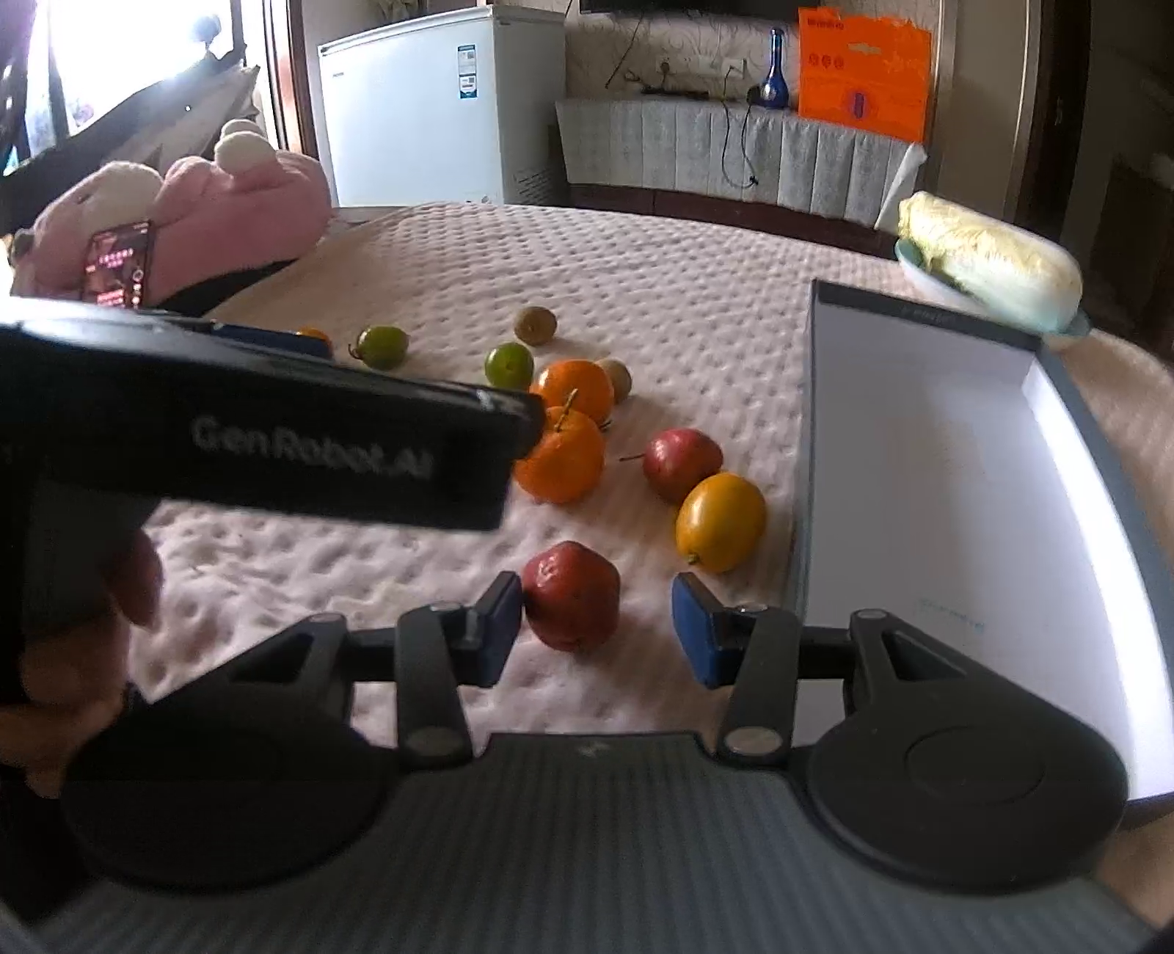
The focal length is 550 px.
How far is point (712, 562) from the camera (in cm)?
18.9
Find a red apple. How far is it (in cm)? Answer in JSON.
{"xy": [569, 584], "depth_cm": 14.6}
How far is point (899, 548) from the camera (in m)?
0.198
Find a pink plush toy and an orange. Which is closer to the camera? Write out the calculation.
Pink plush toy: at (246, 210), depth ≈ 38.8 cm
Orange: at (577, 376), depth ≈ 24.3 cm
Comparison: 24.3 < 38.8
Closer to the camera: orange
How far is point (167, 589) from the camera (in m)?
0.168
